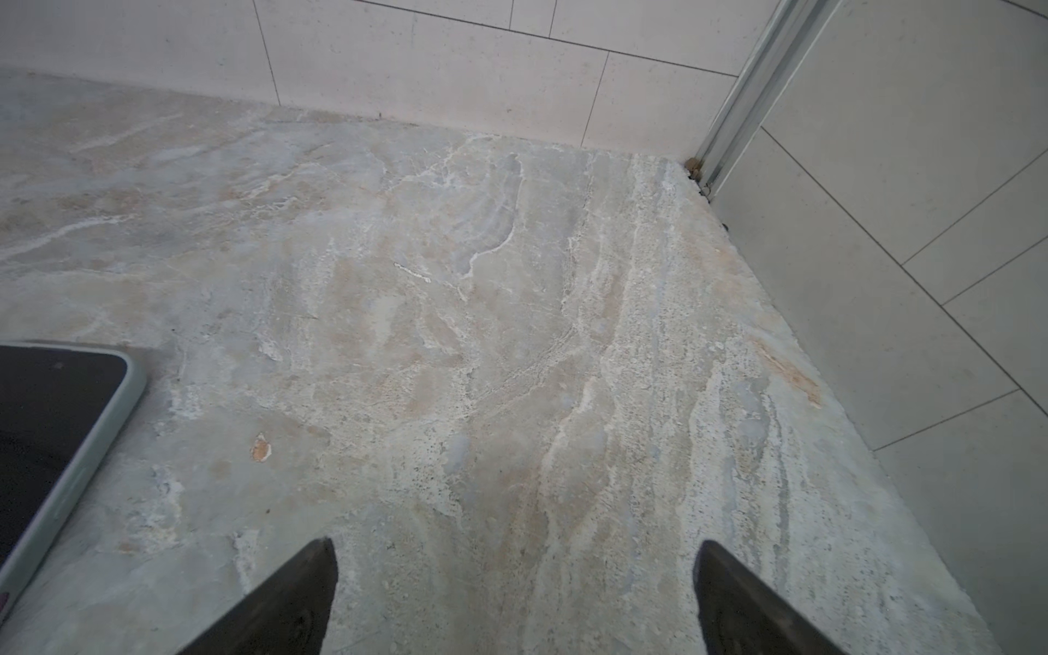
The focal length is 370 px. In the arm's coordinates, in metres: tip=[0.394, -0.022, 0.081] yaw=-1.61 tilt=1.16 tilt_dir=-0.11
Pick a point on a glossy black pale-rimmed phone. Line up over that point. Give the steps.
Glossy black pale-rimmed phone: at (71, 389)
Where the gripper would land: (474, 605)
Error right in the picture ≈ -0.175 m
Error up in the picture ≈ 0.068 m
Picture right, in the arm's axes = (cos(yaw), sin(yaw)) = (cos(-1.61), sin(-1.61)) = (-0.039, -0.999)
Picture up, in the arm's axes = (-sin(yaw), cos(yaw)) = (0.999, -0.039)
Move = error right · picture right + error up · picture up = -0.175 · (-0.039, -0.999) + 0.068 · (0.999, -0.039) = (0.075, 0.172) m
Goal = tip + move = (0.394, -0.022) + (0.075, 0.172) = (0.469, 0.150) m
Distance to move = √(0.075² + 0.172²) = 0.188 m
Lined up already (within 0.02 m)? 0.188 ≥ 0.02, so no
